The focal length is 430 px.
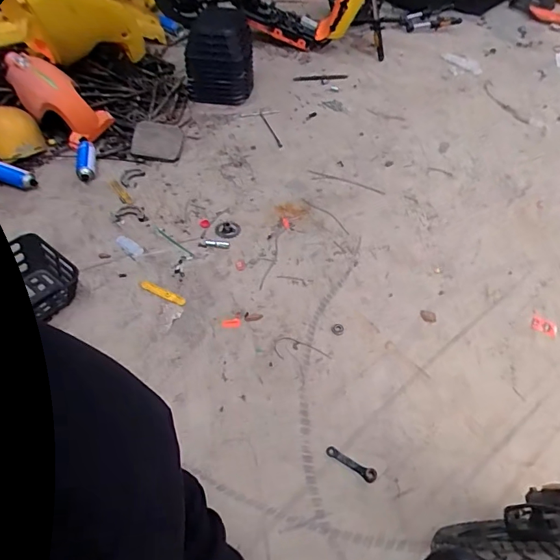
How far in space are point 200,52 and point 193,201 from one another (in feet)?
2.242

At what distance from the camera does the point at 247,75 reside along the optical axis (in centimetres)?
183.6

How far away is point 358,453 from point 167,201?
1023 millimetres

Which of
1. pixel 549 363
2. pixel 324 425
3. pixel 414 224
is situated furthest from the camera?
pixel 414 224

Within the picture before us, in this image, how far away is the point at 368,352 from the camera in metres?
1.201

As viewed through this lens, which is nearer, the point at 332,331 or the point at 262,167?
the point at 332,331

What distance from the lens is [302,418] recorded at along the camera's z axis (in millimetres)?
1068

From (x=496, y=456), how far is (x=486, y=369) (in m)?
0.241

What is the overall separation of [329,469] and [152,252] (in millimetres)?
820

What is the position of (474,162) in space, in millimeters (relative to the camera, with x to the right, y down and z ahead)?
(817, -495, 1797)

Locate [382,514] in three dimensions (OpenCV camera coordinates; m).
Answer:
(0.227, 0.518, 0.946)

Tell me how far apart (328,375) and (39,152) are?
1.274 metres

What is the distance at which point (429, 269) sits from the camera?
1413mm

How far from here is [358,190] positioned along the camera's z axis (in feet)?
5.403

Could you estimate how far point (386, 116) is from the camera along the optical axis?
1.983m

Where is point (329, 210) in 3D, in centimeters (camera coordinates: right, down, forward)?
(17.9, -25.5, 157.1)

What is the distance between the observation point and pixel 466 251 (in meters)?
1.472

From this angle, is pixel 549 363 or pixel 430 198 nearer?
pixel 549 363

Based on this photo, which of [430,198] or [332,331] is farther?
[430,198]

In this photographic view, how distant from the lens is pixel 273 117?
6.192ft

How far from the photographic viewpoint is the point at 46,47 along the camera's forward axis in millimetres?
1650

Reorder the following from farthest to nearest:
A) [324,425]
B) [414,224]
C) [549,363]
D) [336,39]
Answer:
[336,39] → [414,224] → [549,363] → [324,425]

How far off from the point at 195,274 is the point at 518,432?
3.198 ft
